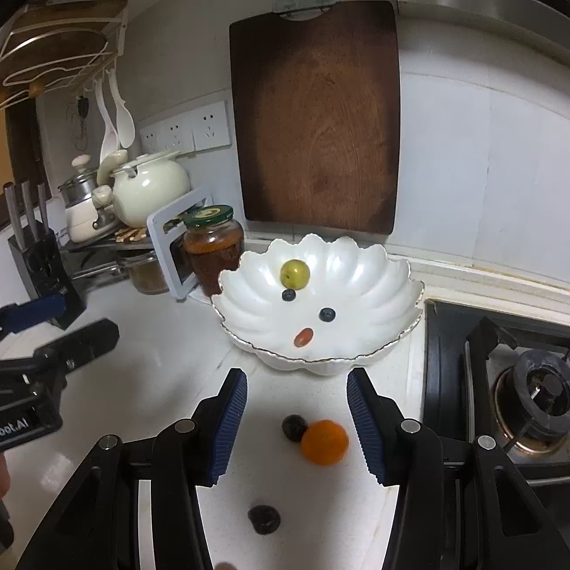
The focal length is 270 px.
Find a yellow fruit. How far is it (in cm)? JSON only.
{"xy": [293, 272], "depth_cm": 41.8}
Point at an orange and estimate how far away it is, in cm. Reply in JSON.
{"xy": [325, 440], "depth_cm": 21.8}
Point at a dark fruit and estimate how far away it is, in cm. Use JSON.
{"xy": [265, 517], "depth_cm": 17.0}
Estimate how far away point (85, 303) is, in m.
0.49
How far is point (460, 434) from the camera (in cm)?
22.3
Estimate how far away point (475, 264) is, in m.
0.40
